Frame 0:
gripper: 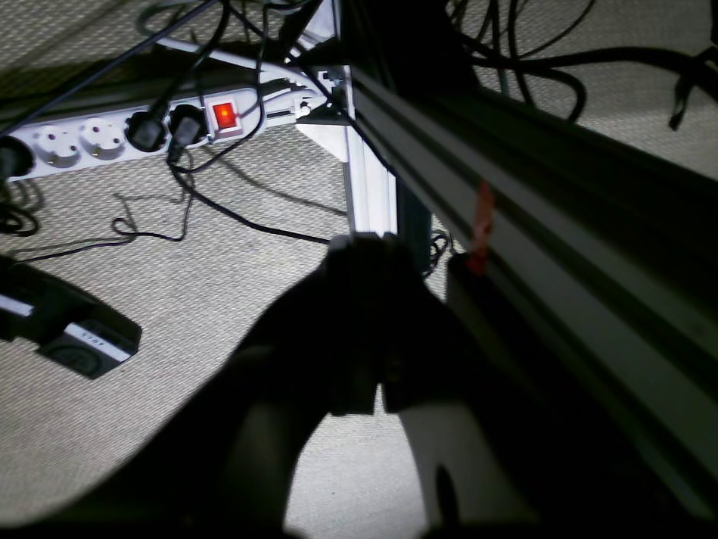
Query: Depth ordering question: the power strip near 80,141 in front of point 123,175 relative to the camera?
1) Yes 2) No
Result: 1
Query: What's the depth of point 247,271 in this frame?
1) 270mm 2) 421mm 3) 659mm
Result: 3
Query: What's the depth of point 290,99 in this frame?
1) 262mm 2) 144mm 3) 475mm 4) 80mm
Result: 3
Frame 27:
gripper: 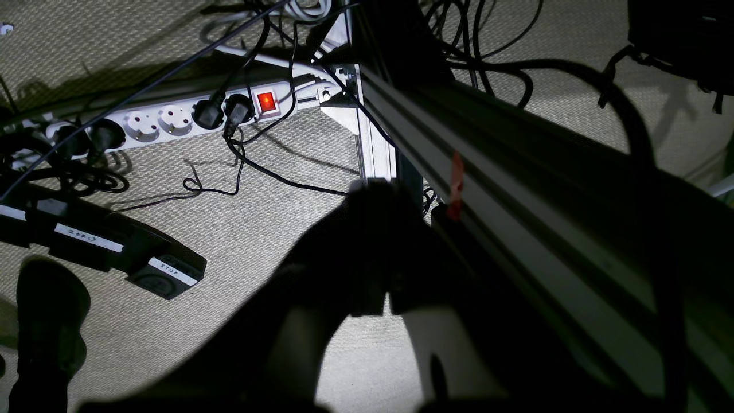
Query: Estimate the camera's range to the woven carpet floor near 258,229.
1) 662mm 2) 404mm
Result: 1
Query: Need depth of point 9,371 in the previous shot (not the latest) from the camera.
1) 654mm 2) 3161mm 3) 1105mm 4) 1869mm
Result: 1
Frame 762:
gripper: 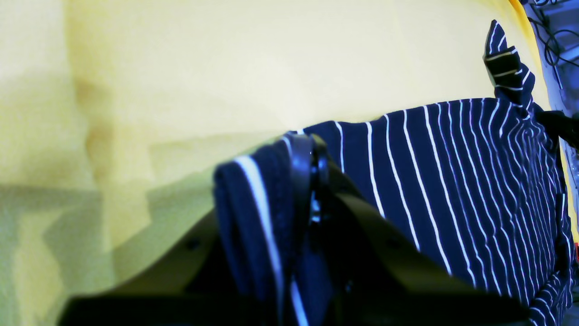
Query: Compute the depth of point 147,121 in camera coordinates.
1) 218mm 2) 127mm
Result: 2
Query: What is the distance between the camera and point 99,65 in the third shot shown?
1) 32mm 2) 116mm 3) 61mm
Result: 2
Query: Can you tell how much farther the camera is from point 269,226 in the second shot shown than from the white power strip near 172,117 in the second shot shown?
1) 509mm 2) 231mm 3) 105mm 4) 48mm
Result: 2
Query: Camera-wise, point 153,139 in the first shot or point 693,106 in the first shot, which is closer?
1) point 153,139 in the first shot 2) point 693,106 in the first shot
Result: 1
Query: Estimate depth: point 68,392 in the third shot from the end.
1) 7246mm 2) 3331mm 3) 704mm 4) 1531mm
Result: 3
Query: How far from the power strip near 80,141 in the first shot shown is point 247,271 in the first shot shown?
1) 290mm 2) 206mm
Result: 1
